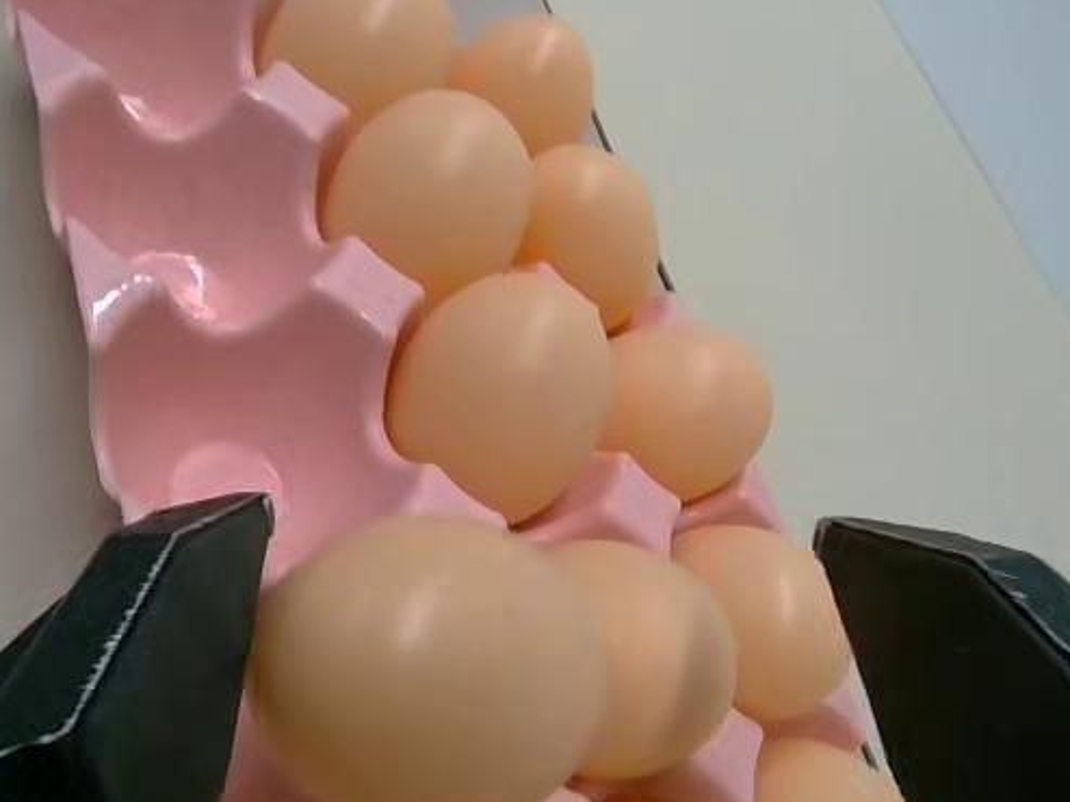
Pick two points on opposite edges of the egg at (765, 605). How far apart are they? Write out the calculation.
Physical size ≈ 3.6 cm
Edge pixels: (733, 527), (809, 709)
Size in pixels = sqrt((809 - 733)^2 + (709 - 527)^2) = 197 px
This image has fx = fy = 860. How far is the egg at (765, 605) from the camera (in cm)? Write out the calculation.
Depth = focal length * physical size / size in pixels = 860 * 3.6 / 197 = 15.7 cm
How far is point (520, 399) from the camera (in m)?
0.141
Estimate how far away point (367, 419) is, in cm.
14.2
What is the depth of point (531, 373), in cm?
14.1
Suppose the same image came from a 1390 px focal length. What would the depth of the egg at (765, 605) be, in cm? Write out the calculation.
Depth = focal length * physical size / size in pixels = 1390 * 3.6 / 197 = 25.4 cm
